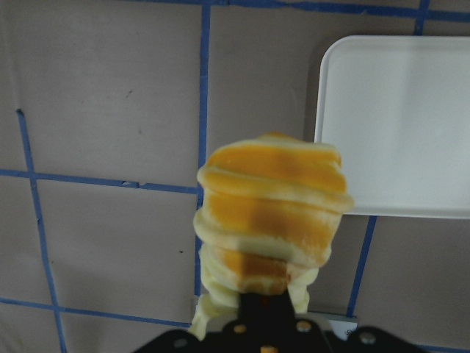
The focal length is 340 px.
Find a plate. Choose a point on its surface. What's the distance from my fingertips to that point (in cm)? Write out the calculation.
Where the fingertips would meet: pixel (262, 302), depth ≈ 16.0 cm
Plate: pixel (393, 104), depth ≈ 40.6 cm
Forward = object depth - fingertip depth = 40.6 - 16.0 = 24.6 cm
Right of the fingertips ≈ 17.4 cm
Down from the fingertips ≈ -14.3 cm
Total distance = sqrt(forward^2 + right^2 + down^2) = sqrt(24.6^2 + 17.4^2 + (-14.3)^2) = 33.4 cm
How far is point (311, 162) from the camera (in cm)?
15.4
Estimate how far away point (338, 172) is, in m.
0.15
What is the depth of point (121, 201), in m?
0.49
